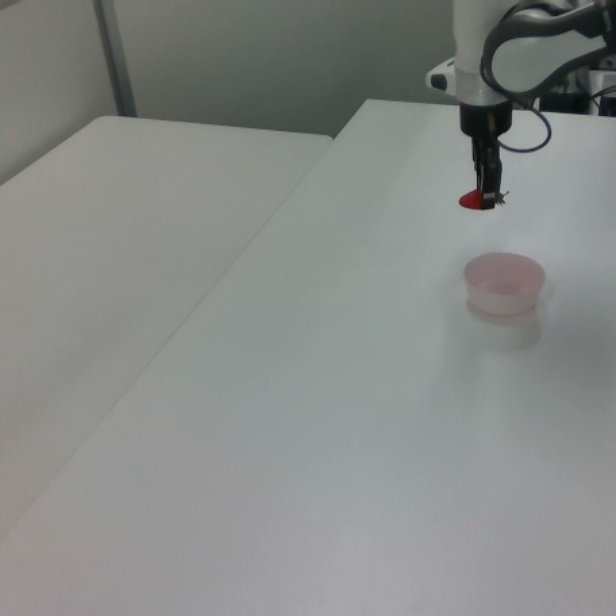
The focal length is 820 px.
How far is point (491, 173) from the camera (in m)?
1.19
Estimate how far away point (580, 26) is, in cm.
94.0
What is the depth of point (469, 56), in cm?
110.9
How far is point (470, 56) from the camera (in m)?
1.11
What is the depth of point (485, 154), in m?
1.19
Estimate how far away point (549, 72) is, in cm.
98.1
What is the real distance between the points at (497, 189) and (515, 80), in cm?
24.3
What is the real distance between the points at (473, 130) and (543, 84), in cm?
19.2
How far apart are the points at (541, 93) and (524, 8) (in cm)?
10.7
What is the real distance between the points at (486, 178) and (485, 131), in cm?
6.8
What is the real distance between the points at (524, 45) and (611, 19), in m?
0.10
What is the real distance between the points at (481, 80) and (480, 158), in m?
0.14
